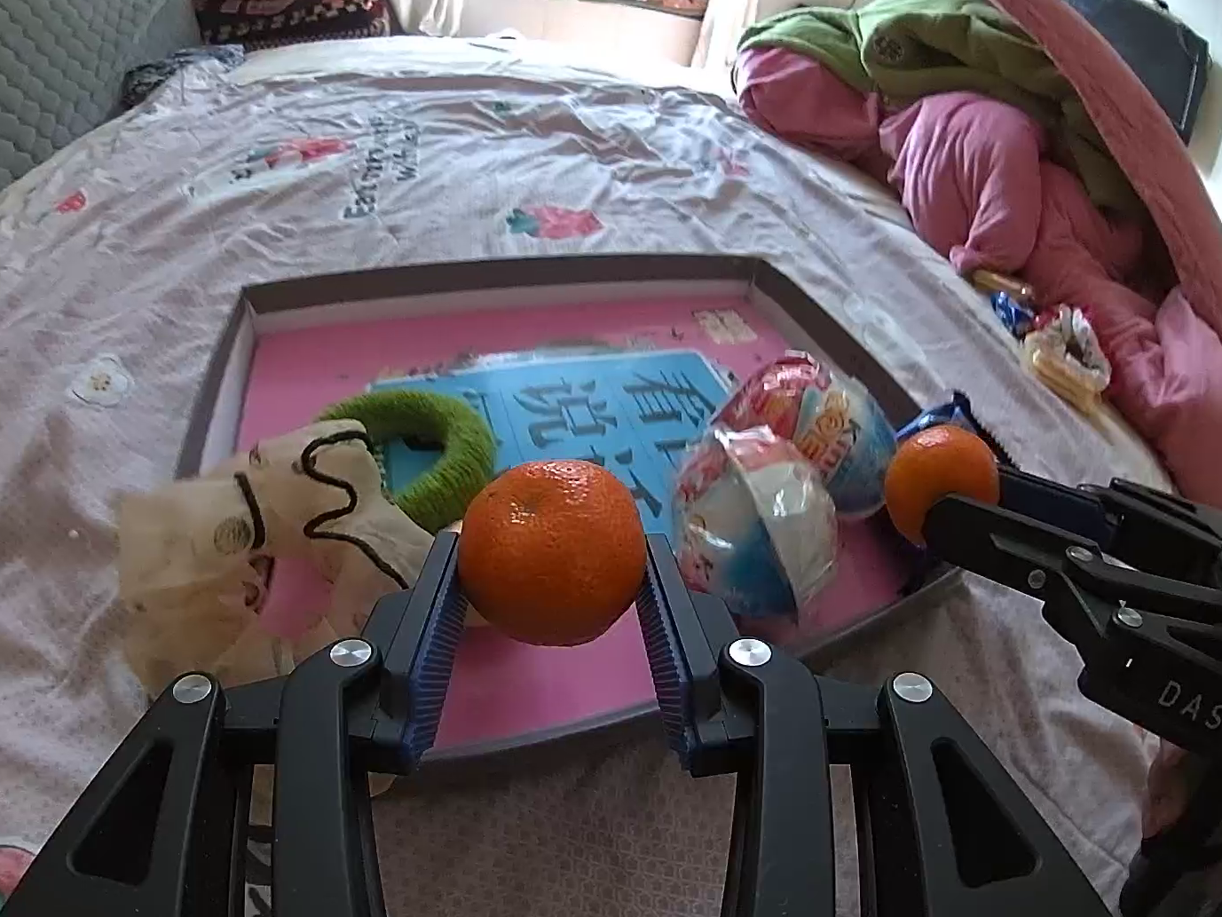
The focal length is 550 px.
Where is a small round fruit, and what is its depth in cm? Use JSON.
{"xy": [553, 552], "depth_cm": 9.7}
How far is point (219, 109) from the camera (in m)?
0.551
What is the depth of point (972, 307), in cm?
43.2
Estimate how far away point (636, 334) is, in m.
0.289
